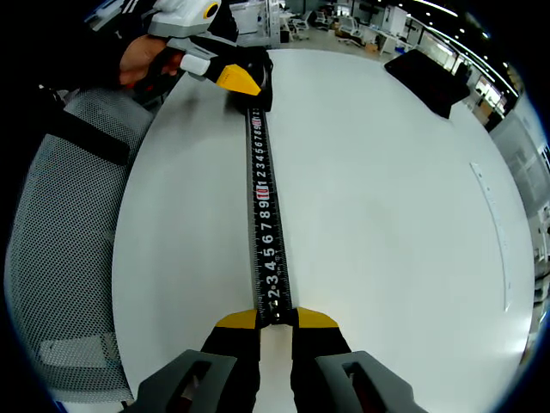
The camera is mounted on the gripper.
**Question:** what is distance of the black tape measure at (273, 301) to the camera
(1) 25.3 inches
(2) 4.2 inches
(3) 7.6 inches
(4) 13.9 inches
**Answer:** 2

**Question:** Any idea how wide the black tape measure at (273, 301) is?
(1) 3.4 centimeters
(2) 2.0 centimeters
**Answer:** 2

